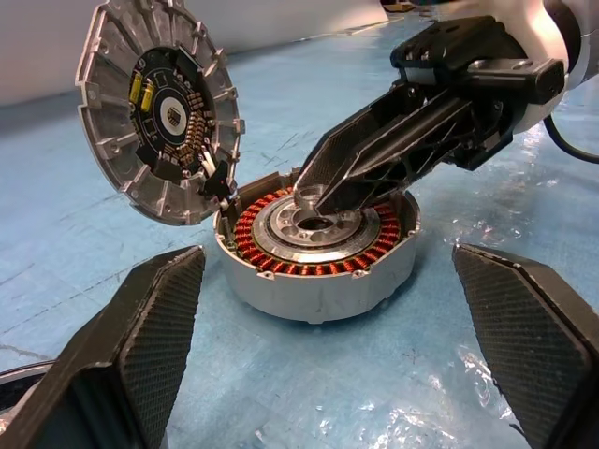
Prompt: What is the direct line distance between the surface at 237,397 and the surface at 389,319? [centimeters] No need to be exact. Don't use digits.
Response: Seven centimetres

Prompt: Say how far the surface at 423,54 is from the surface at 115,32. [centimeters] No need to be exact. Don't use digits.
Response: Twelve centimetres

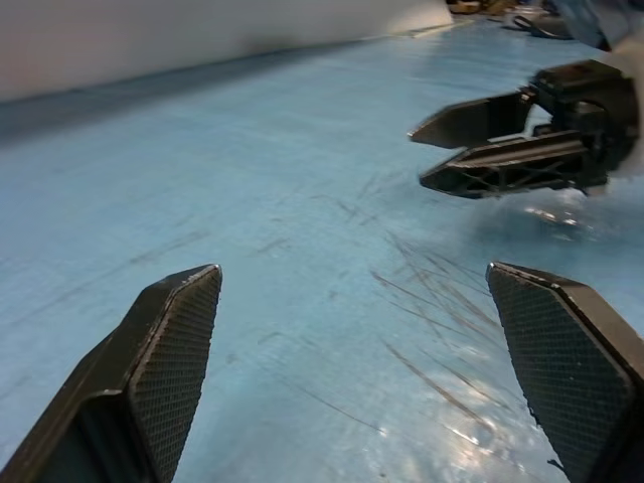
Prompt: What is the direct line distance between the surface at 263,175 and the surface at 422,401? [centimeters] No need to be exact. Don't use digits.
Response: Twenty centimetres

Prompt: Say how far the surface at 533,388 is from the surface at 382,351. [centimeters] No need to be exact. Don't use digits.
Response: Eight centimetres

